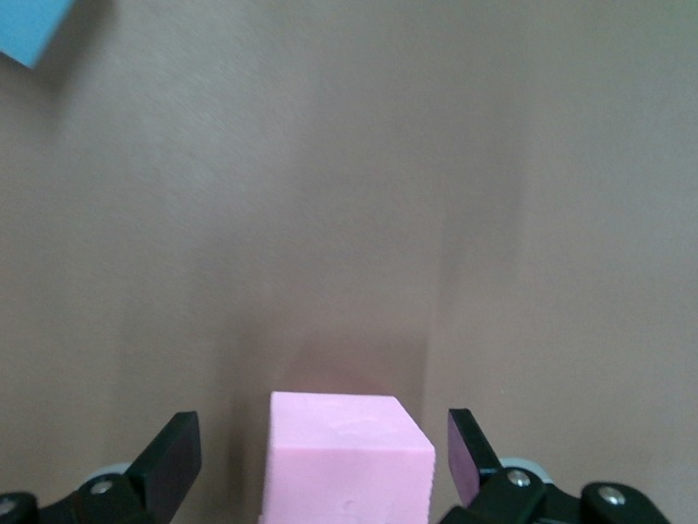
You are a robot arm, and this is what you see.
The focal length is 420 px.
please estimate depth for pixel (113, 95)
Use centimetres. 19.0 cm
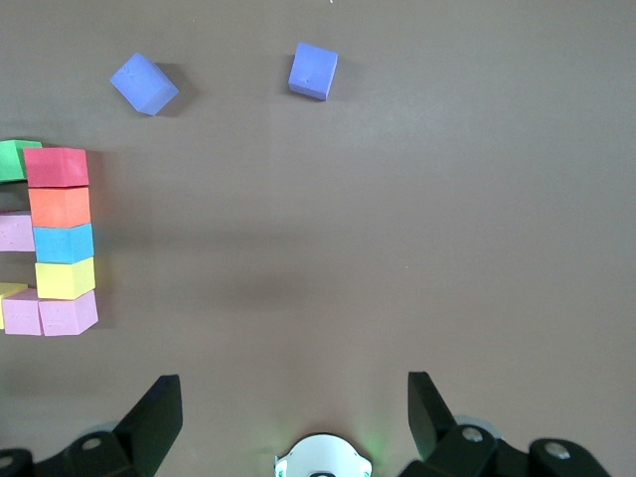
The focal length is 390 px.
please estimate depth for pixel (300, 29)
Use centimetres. 60.7 cm
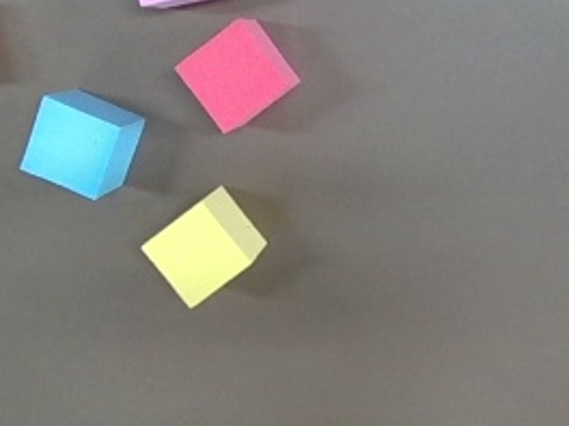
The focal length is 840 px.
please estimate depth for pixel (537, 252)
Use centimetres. 65.3 cm
